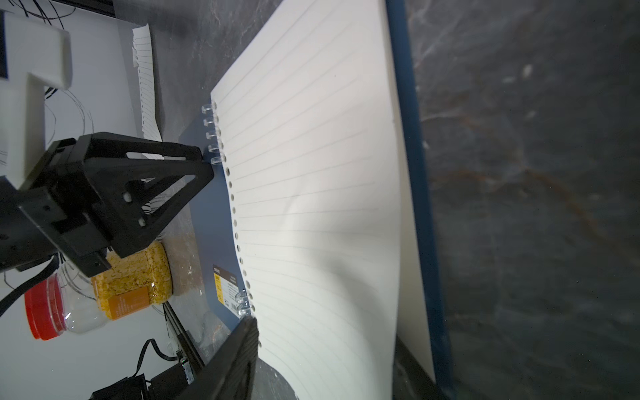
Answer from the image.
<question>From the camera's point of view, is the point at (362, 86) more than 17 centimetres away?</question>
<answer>no</answer>
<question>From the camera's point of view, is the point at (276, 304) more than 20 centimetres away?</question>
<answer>no</answer>
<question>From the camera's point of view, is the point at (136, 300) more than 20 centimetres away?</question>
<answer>yes</answer>
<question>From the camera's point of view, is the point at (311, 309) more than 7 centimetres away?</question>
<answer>yes</answer>
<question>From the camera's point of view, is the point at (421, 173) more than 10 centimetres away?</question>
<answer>no</answer>
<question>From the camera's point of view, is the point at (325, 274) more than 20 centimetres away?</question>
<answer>no</answer>
